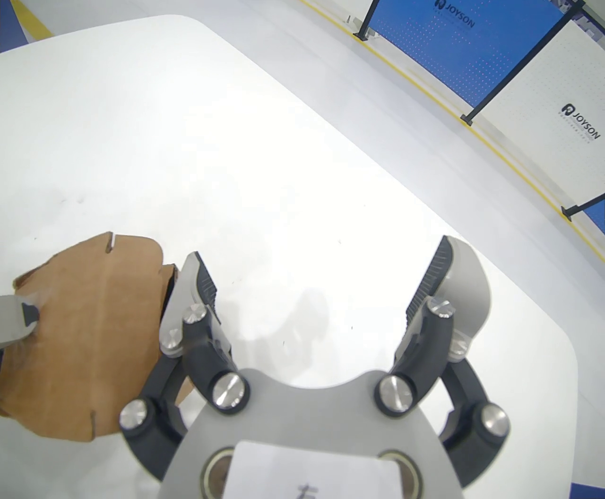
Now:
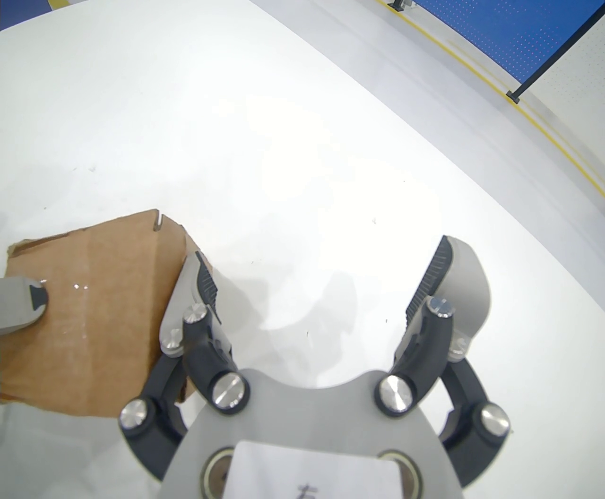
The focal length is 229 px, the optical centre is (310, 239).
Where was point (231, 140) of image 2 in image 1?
[209, 170]
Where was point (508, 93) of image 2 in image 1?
[462, 117]
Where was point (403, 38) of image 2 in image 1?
[367, 66]
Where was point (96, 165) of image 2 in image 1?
[79, 194]
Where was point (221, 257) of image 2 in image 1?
hidden
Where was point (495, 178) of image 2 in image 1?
[453, 194]
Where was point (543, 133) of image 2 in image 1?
[495, 152]
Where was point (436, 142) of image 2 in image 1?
[400, 162]
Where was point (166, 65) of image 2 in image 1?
[146, 98]
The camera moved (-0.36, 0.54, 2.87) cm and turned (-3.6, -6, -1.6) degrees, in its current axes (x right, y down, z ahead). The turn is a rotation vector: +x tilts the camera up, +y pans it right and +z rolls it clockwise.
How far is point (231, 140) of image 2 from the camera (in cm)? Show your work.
In image 1: (209, 170)
Lens distortion: small
Corrected for the turn = (209, 170) rotated by (3.6, 6, 1.6) degrees = (237, 155)
Disparity in y = 155 - 140 = 15 px
Pixels from centre = 155 - 239 = -84 px
Depth = (focal length * move down - pixels from centre * move ahead) / disparity = (229 * 0.54 - (-84) * 2.87) / 15 = (123.66 - (-241.08)) / 15 = 364.74 / 15 = 24.3 cm
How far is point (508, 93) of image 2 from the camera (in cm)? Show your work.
In image 1: (462, 117)
Lens distortion: too large to triangulate
Depth by eye ~ 206.5 cm
